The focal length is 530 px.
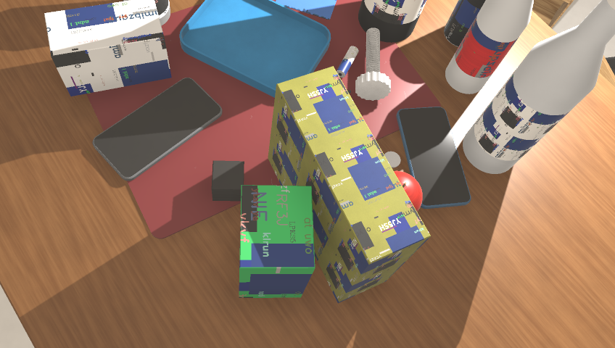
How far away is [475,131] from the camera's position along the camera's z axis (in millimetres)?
696

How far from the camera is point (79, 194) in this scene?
64.0 centimetres

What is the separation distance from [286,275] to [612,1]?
15.35 inches

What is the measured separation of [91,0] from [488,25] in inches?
21.57

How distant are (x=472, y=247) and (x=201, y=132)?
0.38m

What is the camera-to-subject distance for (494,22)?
652 mm

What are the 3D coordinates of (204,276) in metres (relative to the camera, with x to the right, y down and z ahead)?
(-0.118, 0.118, 0.616)

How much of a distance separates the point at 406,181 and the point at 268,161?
6.97 inches

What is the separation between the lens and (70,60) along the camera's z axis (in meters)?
0.63

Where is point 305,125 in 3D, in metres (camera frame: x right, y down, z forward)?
(-0.002, -0.047, 0.523)

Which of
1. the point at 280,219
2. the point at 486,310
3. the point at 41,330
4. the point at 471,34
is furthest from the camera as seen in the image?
the point at 471,34

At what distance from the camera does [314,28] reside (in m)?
0.79

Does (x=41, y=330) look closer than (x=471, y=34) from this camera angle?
Yes

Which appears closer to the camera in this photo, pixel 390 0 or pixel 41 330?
pixel 41 330

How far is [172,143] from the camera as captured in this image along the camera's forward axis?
2.205 feet

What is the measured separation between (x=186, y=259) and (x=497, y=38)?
46.7 centimetres

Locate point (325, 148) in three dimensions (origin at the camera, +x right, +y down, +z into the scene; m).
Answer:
(0.017, -0.024, 0.514)

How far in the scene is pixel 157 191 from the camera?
65.1 centimetres

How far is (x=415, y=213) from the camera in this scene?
19.53 inches

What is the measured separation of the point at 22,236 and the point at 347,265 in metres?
0.37

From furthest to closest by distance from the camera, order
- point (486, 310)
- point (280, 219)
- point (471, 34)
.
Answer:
point (471, 34) → point (486, 310) → point (280, 219)

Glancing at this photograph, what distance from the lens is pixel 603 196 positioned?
72.8 cm
